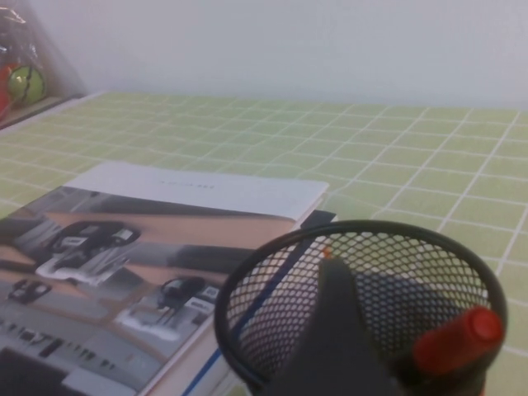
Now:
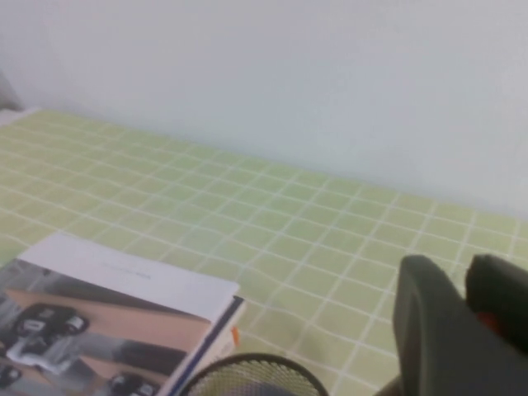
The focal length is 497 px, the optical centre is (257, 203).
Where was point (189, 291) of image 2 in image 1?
[263, 195]
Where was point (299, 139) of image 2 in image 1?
[386, 64]
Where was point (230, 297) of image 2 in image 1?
[317, 197]
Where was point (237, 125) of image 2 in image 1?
[310, 64]
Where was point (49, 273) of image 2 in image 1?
[97, 195]
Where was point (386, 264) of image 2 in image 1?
[521, 177]
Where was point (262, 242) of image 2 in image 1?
[352, 172]
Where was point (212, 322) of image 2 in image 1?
[296, 222]
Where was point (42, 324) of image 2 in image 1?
[83, 239]
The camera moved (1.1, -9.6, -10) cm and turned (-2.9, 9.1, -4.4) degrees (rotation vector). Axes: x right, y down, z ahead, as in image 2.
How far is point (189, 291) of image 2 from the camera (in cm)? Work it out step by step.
Match in image 1: (263, 195)
Lens distortion: small
Without the rotation = (263, 195) rotated by (2.9, -9.1, 4.4) degrees = (185, 167)
Disparity in y = 167 - 291 = -124 px
Pixels from centre = 167 - 203 = -36 px
Depth = (focal length × move down - pixels from centre × move ahead) / disparity = (497 × (-9.6) - (-36) × (-10)) / (-124) = (-4771.2 - 360) / (-124) = -5131.2 / (-124) = 41.4 cm
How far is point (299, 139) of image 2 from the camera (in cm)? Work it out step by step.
Match in image 1: (386, 64)
Lens distortion: small
Without the rotation = (386, 64) rotated by (2.9, -9.1, 4.4) degrees = (317, 48)
Disparity in y = 48 - 139 = -91 px
Pixels from centre = 48 - 203 = -155 px
Depth = (focal length × move down - pixels from centre × move ahead) / disparity = (497 × (-9.6) - (-155) × (-10)) / (-91) = (-4771.2 - 1550) / (-91) = -6321.2 / (-91) = 69.5 cm
